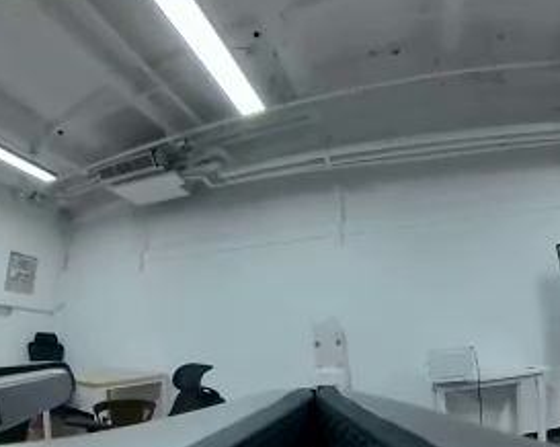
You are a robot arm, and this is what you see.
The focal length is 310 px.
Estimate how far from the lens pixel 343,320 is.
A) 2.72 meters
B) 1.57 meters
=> A
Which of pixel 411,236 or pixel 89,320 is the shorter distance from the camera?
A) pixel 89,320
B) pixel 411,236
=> B
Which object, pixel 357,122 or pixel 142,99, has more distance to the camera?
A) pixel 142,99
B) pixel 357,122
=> B
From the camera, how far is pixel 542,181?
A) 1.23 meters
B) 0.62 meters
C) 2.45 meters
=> C
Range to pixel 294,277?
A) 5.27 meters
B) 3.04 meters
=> B
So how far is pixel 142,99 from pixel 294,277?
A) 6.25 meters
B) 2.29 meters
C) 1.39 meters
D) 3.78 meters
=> B
